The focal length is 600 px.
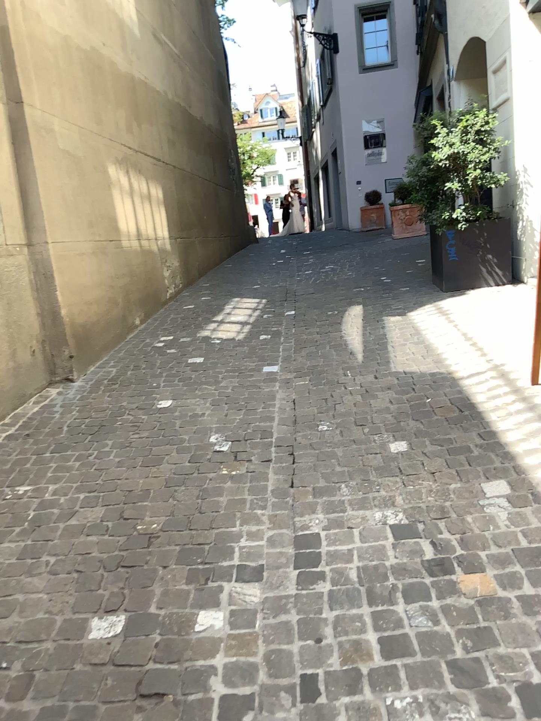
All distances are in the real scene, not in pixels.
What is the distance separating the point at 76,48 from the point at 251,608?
4632mm

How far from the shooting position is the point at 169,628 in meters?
1.89

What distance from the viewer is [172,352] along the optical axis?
15.5 feet

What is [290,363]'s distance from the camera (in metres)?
4.20

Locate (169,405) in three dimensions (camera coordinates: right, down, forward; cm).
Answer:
(-62, 29, 365)

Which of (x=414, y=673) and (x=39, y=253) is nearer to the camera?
(x=414, y=673)

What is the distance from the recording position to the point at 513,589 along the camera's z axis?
186 centimetres

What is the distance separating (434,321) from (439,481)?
2310 millimetres

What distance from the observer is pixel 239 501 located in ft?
8.40

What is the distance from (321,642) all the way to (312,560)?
378mm

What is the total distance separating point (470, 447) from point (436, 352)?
4.35ft

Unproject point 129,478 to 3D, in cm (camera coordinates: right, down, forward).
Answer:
(-66, 56, 281)

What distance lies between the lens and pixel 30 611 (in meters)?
2.01

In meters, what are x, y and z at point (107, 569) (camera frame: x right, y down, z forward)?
(-0.60, 0.76, 2.18)

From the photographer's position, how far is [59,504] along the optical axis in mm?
2641

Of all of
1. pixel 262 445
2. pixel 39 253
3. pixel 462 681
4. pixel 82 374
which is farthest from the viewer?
pixel 82 374

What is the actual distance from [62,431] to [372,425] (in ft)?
5.70

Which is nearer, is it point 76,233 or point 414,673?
point 414,673

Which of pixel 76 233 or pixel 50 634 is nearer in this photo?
pixel 50 634

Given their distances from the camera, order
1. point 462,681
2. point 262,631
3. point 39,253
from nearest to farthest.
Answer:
1. point 462,681
2. point 262,631
3. point 39,253

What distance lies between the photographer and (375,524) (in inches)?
89.6

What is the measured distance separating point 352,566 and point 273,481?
701 mm

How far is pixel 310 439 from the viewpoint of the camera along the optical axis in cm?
306
